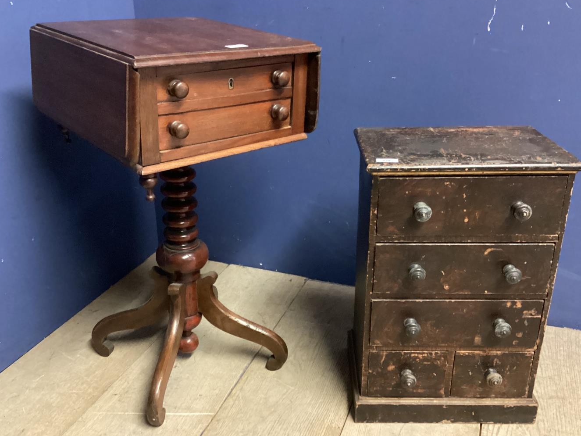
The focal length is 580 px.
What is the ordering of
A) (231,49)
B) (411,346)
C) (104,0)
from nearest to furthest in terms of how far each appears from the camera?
(231,49) < (411,346) < (104,0)

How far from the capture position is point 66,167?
5.57 feet

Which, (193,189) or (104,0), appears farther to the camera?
(104,0)

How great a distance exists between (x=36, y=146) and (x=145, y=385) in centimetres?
71

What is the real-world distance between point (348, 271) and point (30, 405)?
103 centimetres

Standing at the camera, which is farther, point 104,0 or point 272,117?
point 104,0

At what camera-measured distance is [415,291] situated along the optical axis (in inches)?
50.8

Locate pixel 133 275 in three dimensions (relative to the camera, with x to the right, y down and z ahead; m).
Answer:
(-0.56, 0.20, 2.06)

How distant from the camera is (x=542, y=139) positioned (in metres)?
1.31

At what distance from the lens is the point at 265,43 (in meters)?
1.23

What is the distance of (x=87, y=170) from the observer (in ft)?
5.84

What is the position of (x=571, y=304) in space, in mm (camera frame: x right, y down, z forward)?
(848, 261, 1744)

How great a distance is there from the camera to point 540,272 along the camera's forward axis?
1.25 meters

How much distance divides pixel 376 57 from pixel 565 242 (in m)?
0.76

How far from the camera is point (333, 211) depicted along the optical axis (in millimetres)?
1890

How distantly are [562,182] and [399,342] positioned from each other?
19.6 inches

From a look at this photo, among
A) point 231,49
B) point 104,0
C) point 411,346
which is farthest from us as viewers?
point 104,0

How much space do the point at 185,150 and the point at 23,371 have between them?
86 cm

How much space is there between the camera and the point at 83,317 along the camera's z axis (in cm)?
181

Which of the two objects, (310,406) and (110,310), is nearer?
(310,406)

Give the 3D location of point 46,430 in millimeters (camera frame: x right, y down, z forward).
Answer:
(-579, 506, 1373)

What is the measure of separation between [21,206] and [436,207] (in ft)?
3.59

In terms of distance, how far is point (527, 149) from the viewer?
48.6 inches
